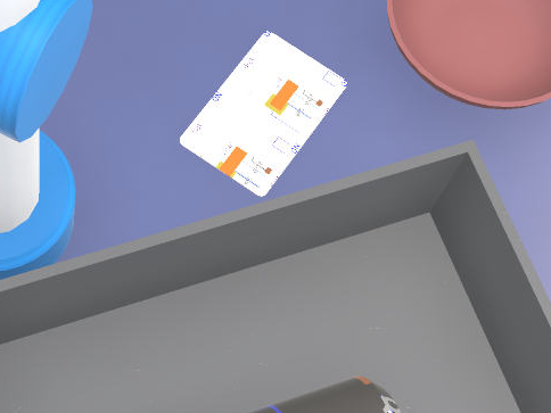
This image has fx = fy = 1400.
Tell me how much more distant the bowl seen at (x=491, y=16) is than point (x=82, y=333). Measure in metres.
0.109

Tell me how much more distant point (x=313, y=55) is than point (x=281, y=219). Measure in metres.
0.108

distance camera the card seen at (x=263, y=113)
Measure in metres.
0.745

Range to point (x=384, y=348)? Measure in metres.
0.699

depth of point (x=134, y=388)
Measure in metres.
0.671

